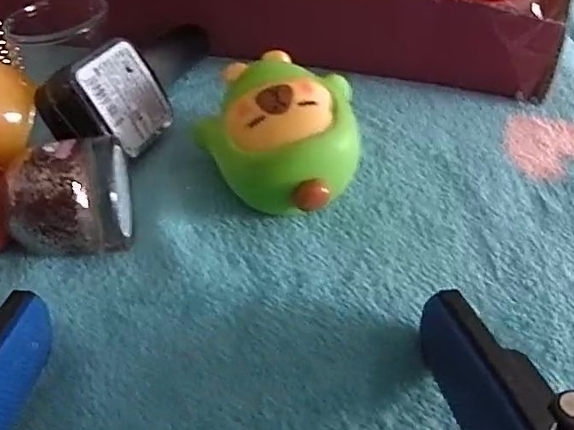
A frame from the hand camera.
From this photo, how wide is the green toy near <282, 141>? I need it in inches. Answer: Approx. 1.6 in.
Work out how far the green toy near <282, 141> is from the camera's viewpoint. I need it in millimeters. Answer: Approx. 133 mm.
